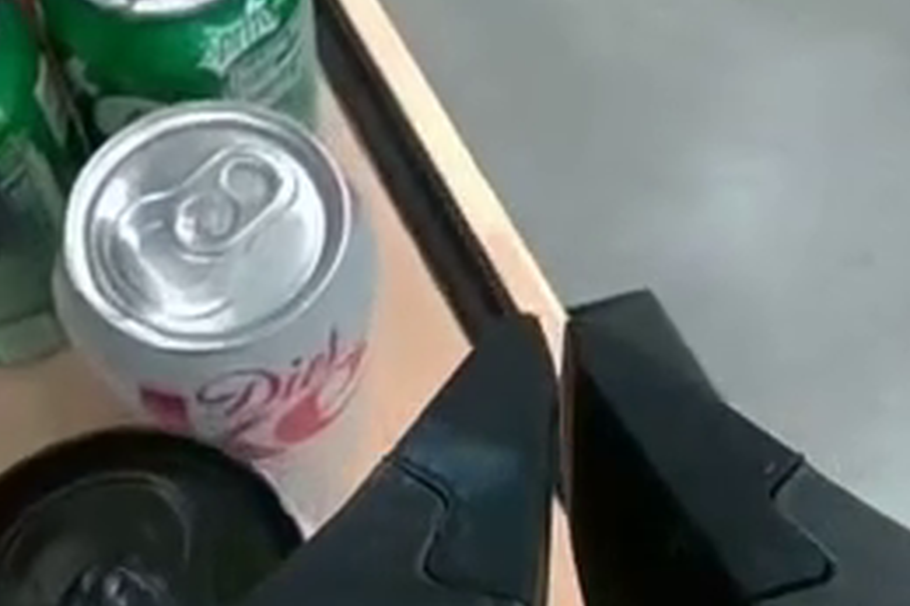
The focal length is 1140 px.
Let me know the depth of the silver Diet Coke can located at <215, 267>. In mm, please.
About 216 millimetres.
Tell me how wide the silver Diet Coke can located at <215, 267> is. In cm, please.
About 7.1 centimetres.
